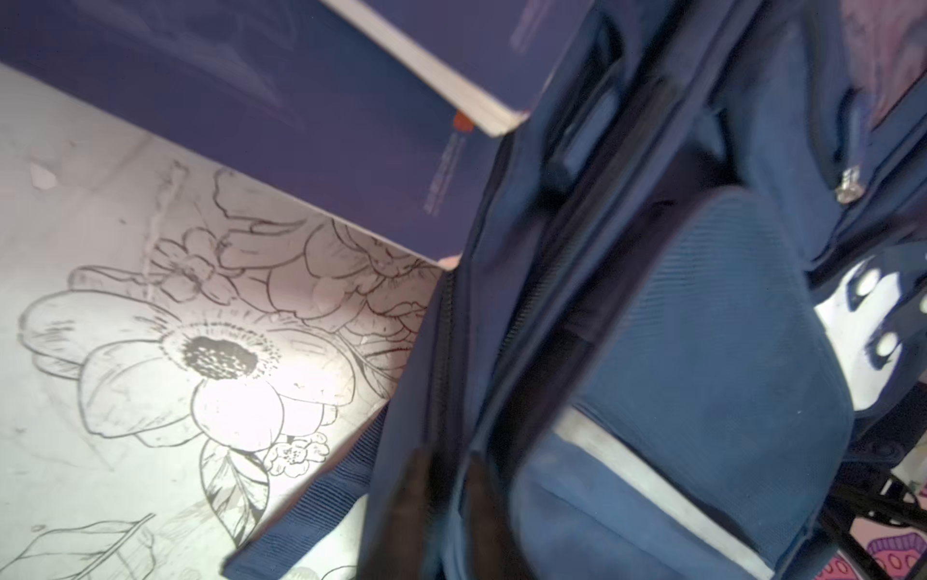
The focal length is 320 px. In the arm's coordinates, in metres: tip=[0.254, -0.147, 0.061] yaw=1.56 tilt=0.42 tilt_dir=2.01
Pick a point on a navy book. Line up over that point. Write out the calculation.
Navy book: pixel (259, 81)
Going straight down, the gripper lands at: (395, 373)
Gap right in the image ≈ -0.036 m
Gap up in the image ≈ 0.095 m
Image right, in the arm's axes = (cos(yaw), sin(yaw)) = (cos(1.56), sin(1.56)) = (0.011, 1.000)
Image up, in the arm's axes = (-sin(yaw), cos(yaw)) = (-1.000, 0.011)
Move = gap right × image right + gap up × image up = -0.036 × (0.011, 1.000) + 0.095 × (-1.000, 0.011) = (-0.095, -0.035) m
Target = tip + move = (0.254, -0.147) + (-0.095, -0.035) = (0.159, -0.182) m
Distance to move = √((-0.095)² + (-0.035)²) = 0.101 m
Already lined up (within 0.02 m)? 0.101 ≥ 0.02, so no
